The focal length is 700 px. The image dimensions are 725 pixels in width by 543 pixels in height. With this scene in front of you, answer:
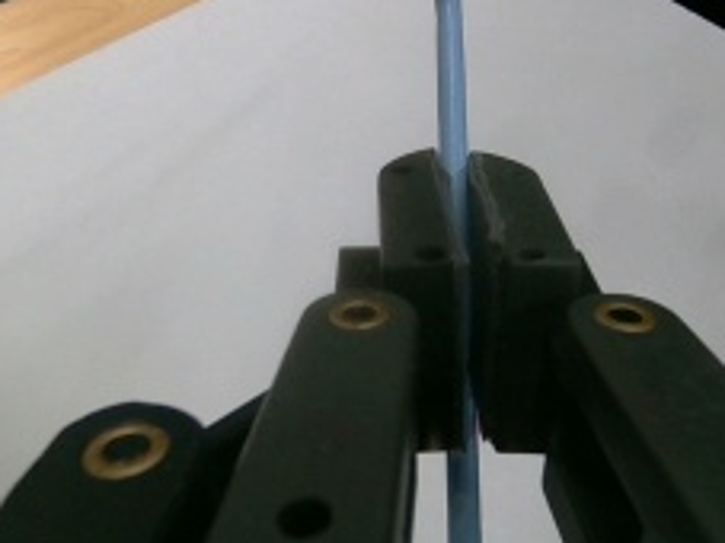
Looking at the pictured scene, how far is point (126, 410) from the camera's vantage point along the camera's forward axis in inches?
2.73

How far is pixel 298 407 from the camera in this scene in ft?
0.219

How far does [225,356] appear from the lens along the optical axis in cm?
33.2

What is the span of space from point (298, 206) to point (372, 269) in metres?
0.296

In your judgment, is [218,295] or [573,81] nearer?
[218,295]

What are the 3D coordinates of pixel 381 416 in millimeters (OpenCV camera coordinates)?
(2, 14, 65)

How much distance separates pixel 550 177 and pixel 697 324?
12.5cm

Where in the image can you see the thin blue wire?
[448, 23]

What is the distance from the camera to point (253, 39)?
47.4cm

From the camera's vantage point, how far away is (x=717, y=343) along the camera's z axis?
37.1 cm

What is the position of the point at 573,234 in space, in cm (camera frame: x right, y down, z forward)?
(12.5, -2.2, 40.4)

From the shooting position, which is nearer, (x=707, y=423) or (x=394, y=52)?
(x=707, y=423)

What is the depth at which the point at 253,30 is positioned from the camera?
0.480 m

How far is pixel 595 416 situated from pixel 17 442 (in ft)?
0.943

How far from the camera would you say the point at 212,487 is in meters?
0.067

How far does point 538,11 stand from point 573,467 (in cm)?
52.7

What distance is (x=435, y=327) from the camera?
3.53 inches

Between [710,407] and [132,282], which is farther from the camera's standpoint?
[132,282]
